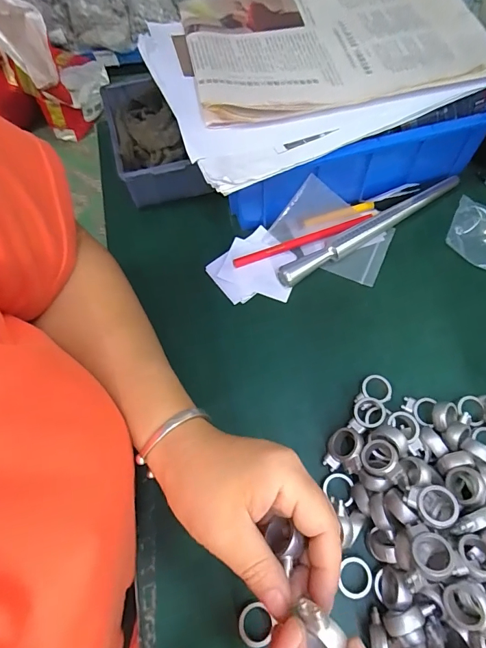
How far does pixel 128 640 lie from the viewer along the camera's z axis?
29.9cm

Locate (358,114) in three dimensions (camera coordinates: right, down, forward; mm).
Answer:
(106, -191, 349)

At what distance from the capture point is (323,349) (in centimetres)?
35.5

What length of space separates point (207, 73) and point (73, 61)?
1.81m

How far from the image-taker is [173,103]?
0.40 m

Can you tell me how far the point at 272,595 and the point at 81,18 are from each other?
249.1 centimetres

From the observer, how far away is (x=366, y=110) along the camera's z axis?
34.8 centimetres

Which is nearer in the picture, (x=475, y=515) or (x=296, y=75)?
(x=475, y=515)

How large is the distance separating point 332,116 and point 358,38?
100mm

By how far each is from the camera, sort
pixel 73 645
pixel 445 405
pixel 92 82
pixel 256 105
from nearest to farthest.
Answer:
pixel 73 645, pixel 445 405, pixel 256 105, pixel 92 82

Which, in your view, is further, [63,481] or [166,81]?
[166,81]

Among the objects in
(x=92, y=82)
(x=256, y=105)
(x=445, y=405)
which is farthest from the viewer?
(x=92, y=82)

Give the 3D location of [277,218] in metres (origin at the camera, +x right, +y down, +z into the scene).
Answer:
(0.036, -0.105, 0.387)

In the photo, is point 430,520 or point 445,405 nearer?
point 430,520

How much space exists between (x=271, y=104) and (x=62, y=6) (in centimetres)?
230.1

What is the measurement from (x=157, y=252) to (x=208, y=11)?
26.5 cm

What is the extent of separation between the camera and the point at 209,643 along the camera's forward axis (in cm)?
26.6

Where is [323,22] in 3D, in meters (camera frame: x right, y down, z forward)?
(0.084, -0.308, 0.395)

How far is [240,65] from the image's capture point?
14.75 inches

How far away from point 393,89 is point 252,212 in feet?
0.56

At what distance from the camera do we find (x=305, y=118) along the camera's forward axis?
1.155 feet

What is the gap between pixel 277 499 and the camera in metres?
0.20

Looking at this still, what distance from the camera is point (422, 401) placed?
0.32 m
